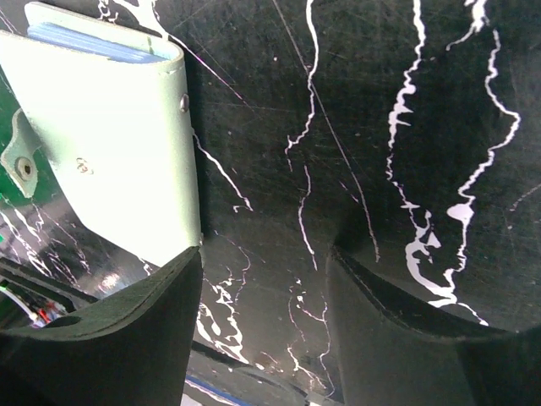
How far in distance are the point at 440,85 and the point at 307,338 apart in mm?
155

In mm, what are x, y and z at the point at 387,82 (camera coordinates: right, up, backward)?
(31, 32, -99)

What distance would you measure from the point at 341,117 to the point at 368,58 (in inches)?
0.76

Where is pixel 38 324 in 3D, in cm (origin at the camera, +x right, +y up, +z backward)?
(-28.4, -14.9, -44.1)

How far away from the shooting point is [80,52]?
0.118 metres

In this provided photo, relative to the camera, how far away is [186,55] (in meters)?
0.122

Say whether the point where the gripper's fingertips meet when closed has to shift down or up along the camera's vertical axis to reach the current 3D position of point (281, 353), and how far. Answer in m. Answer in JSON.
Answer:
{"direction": "down", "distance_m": 0.076}

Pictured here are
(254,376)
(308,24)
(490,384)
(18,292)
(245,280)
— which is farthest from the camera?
(18,292)

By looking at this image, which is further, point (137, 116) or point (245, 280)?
point (245, 280)

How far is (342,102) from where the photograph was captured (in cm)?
10.8

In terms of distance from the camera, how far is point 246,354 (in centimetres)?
25.8

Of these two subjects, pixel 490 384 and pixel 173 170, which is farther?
pixel 173 170

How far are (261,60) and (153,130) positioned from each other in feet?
0.145

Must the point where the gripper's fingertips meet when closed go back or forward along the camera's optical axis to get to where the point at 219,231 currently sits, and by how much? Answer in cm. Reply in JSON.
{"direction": "forward", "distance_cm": 2.8}

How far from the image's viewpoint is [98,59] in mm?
114

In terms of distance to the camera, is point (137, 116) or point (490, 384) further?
point (137, 116)

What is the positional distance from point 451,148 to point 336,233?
2.17 inches

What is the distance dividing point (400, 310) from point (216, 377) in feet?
0.947

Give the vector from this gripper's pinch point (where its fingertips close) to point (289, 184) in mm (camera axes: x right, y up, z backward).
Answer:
(16, 26, 11)

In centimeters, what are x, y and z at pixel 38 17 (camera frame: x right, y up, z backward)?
(-8.8, 7.0, -13.8)

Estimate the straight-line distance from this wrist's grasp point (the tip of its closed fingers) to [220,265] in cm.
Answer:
5.3

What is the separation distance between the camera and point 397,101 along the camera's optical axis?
0.330ft

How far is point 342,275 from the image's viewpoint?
119 millimetres

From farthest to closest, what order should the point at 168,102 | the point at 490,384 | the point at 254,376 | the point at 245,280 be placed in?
the point at 254,376 > the point at 245,280 > the point at 168,102 > the point at 490,384

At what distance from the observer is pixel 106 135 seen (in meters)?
0.137

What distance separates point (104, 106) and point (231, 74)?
4.6 cm

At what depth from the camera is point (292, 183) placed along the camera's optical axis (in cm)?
13.6
